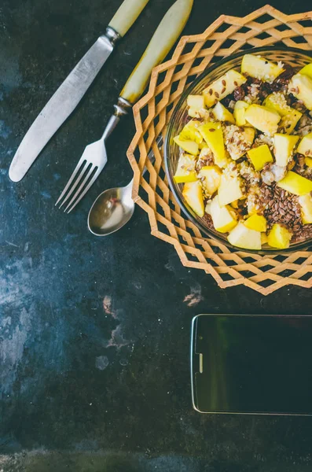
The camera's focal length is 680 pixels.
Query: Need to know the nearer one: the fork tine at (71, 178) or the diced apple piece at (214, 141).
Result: The diced apple piece is nearer the lens.
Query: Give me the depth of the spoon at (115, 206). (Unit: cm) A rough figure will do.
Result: 52 cm.
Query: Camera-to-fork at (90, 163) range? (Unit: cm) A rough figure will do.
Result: Its depth is about 52 cm.
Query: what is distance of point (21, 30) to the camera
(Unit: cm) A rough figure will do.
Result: 53 cm.
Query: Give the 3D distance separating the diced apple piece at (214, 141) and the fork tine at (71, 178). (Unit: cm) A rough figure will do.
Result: I get 14 cm.
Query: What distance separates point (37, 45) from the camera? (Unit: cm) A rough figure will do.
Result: Close to 53 cm.
